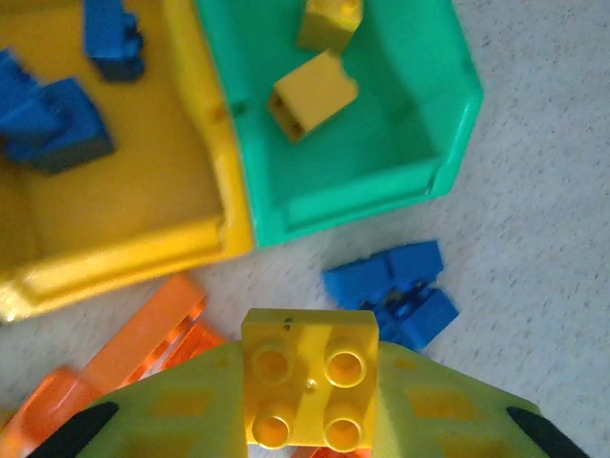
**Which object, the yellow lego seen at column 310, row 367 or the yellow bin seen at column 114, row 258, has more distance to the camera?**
The yellow bin, by depth.

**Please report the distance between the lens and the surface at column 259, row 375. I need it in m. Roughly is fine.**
Maybe 0.08 m.

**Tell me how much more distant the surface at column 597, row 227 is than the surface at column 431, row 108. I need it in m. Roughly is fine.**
Approximately 0.08 m.

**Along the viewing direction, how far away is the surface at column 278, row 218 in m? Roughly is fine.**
That's 0.18 m.

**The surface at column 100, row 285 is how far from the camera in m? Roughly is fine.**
0.18 m or so.

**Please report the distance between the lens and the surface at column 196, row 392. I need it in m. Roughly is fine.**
0.07 m or so.

